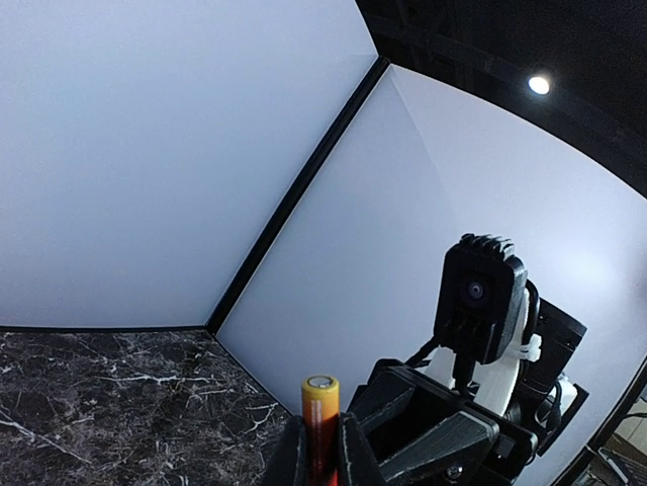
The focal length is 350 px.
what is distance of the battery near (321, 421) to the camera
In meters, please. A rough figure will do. 0.08
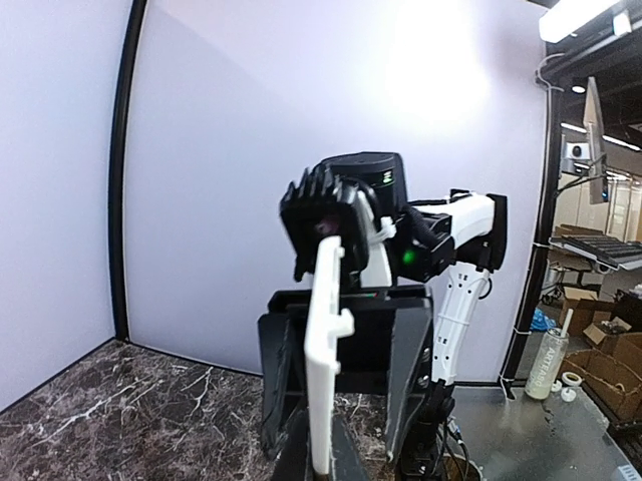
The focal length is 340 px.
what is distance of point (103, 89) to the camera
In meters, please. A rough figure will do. 0.68
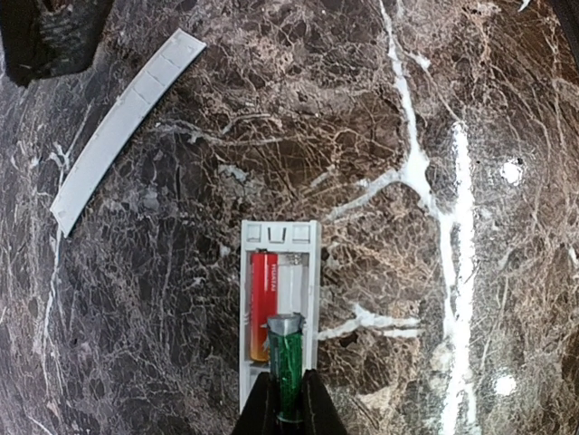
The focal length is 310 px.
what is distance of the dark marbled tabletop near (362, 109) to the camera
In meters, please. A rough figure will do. 0.13
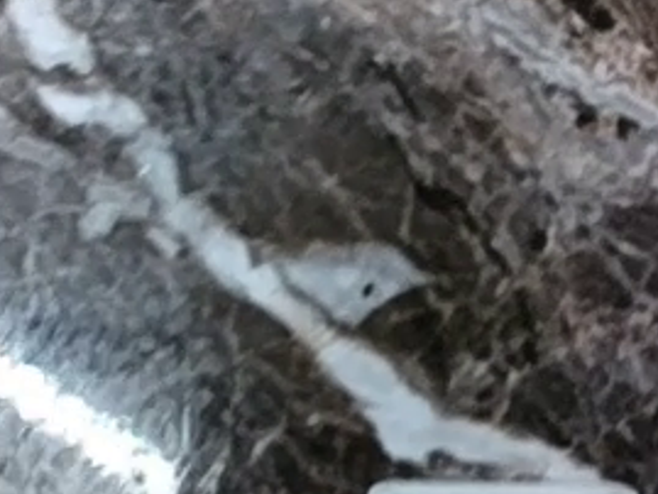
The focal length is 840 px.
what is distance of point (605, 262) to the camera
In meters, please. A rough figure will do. 0.08
